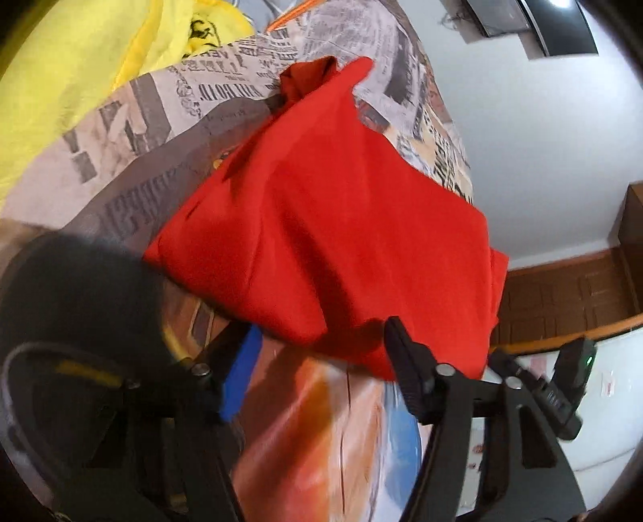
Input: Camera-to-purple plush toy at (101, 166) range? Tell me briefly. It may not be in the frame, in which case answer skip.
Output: skip
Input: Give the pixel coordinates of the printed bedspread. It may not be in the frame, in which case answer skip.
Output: (161, 121)
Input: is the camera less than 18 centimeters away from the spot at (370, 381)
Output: yes
